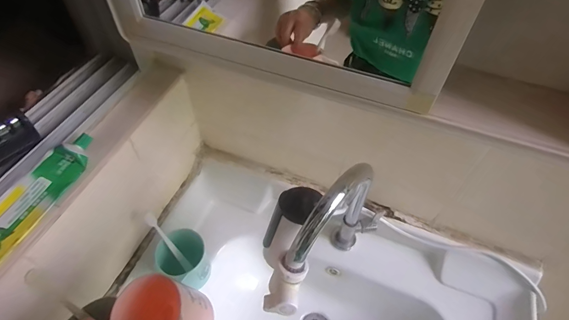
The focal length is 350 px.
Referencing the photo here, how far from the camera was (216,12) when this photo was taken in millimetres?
745

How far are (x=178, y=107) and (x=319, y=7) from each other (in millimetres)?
412

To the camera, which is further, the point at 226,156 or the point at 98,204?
the point at 226,156

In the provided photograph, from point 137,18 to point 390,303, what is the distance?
27.33 inches

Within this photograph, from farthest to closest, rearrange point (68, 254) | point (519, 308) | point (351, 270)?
point (351, 270), point (519, 308), point (68, 254)

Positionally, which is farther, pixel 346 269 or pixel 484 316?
pixel 346 269

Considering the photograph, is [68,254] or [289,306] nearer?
[289,306]

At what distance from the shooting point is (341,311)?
773 millimetres

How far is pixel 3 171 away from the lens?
47.3 cm

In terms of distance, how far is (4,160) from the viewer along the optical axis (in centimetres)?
47.8

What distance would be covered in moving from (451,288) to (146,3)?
807 millimetres

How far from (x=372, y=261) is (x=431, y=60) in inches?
22.46

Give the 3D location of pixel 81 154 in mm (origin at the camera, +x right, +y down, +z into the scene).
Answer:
(-286, -9, 500)

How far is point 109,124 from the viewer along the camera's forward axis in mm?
560

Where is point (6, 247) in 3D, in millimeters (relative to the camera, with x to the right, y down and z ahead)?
(-329, 103, 426)

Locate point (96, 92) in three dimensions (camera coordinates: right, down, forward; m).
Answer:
(-0.306, -0.110, 0.572)

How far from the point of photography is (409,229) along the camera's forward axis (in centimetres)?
71.5

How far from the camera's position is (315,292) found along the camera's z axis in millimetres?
801

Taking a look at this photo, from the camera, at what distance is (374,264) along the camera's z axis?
30.69 inches

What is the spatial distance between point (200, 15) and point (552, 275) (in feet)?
2.864

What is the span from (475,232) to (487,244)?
3.1 cm

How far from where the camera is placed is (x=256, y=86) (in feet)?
2.569

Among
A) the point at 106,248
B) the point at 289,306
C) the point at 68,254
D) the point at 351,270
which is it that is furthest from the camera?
the point at 351,270
